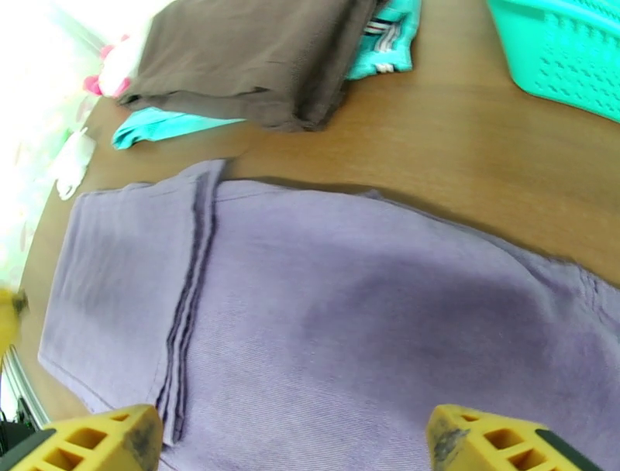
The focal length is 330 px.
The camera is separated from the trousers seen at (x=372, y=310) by 0.177 m.
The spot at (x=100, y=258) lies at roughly 0.311 m from the camera.
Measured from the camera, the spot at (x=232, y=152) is 0.267 m away.
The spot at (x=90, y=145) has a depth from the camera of 0.423 m.
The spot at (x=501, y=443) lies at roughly 0.069 m from the camera.
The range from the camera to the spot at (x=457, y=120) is 0.190 m.
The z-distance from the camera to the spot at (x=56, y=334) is 0.320 m.
